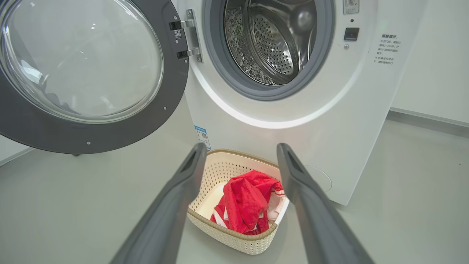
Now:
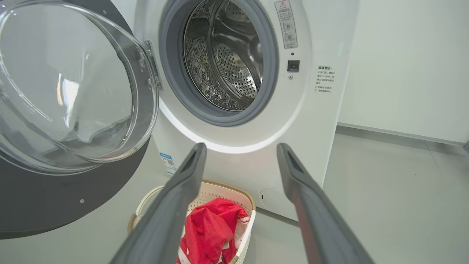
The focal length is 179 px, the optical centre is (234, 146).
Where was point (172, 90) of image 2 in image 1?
[212, 62]
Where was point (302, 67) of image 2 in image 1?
[361, 35]
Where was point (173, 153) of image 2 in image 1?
[207, 127]
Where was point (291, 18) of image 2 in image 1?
out of view
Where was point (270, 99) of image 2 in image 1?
[319, 72]
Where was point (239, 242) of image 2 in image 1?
[274, 213]
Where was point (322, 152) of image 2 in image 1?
[370, 129]
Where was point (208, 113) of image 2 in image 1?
[248, 86]
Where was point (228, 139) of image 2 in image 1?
[266, 114]
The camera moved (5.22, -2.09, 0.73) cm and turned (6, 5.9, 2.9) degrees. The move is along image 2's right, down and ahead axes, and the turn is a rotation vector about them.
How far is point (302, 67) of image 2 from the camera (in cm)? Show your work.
In image 1: (361, 35)
Lens distortion: too large to triangulate
Depth by eye ≈ 33.9 cm
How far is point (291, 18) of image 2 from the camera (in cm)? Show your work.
In image 1: out of view, so can't triangulate
Depth by eye ≈ 30.9 cm
